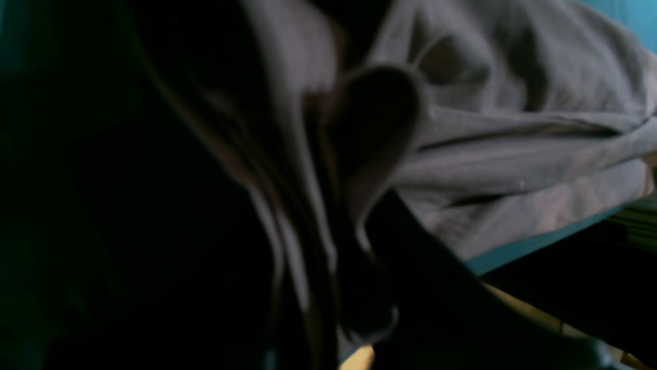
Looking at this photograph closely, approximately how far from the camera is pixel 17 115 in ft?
0.245

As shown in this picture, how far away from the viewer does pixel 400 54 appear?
0.121 meters

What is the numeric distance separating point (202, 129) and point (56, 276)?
2.48 inches

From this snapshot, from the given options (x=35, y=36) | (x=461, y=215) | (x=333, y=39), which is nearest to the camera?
(x=35, y=36)

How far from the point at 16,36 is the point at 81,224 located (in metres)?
0.053

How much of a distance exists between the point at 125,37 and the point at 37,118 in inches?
1.30

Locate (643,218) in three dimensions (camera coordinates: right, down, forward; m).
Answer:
(0.791, 0.078, 0.696)

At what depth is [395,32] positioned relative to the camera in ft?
0.383

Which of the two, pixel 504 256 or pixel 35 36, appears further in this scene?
pixel 504 256

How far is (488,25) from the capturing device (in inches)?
5.82

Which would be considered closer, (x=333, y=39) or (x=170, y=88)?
(x=170, y=88)

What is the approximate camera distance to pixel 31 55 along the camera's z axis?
0.074 meters

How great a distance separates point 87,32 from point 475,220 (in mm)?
182

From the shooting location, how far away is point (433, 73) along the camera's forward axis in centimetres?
13.2

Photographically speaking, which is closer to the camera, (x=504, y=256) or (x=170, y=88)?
(x=170, y=88)

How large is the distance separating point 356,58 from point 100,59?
0.084m

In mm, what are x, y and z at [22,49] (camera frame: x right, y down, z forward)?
(-84, -38, 73)

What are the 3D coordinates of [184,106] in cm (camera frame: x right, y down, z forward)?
(-4.7, -2.5, 8.6)

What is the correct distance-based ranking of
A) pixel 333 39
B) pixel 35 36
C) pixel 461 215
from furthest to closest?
pixel 461 215 > pixel 333 39 > pixel 35 36

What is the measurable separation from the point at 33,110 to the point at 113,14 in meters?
0.035

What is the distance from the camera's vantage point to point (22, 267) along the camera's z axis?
0.262ft

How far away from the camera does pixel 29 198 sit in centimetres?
7.8

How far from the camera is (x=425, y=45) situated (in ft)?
0.411
